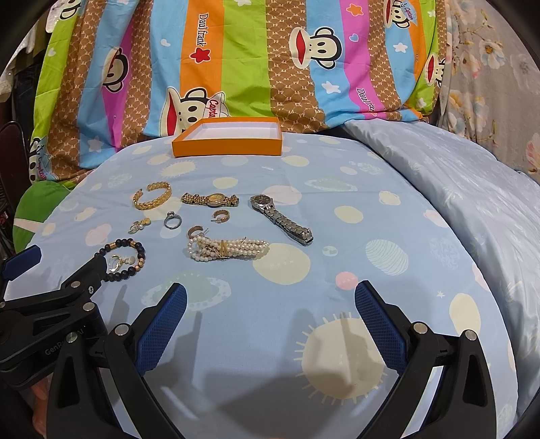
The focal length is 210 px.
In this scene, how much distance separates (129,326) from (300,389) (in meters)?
0.104

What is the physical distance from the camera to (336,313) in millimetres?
142

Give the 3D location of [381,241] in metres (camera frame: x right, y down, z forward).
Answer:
(0.115, 0.015, 0.198)

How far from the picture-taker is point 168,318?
8.5cm

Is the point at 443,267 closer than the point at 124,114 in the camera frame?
Yes

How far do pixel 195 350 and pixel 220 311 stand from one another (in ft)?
0.117

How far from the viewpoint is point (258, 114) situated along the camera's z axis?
56.0cm

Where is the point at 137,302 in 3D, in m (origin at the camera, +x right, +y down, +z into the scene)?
(-0.110, 0.062, 0.139)

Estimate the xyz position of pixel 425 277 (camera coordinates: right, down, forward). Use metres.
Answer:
(0.153, 0.049, 0.161)

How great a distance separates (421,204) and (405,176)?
0.090 metres

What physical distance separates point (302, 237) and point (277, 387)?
131mm

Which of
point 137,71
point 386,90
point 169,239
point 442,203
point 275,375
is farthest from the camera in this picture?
point 386,90

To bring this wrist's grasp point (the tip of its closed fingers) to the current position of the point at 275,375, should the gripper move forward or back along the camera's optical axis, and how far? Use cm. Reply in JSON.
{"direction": "back", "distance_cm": 2.1}

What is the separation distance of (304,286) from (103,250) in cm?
21.2

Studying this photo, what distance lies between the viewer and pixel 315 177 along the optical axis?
0.301m

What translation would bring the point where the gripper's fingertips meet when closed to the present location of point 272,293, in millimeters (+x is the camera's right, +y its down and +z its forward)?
(0, 14, 26)

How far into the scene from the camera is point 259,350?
4.78 inches

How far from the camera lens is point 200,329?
129 millimetres

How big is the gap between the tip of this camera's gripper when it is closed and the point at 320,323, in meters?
0.048

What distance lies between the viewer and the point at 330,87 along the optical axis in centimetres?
55.9

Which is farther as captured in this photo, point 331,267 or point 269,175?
point 269,175

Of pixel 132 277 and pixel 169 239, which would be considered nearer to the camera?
pixel 132 277

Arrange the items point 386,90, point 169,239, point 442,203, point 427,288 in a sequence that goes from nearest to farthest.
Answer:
point 427,288 → point 169,239 → point 442,203 → point 386,90

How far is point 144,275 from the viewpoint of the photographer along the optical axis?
160 mm

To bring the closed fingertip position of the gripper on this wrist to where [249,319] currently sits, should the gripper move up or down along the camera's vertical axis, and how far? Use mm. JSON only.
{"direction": "down", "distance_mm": 29}

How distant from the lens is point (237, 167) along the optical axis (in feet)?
1.040

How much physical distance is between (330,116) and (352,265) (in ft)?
1.636
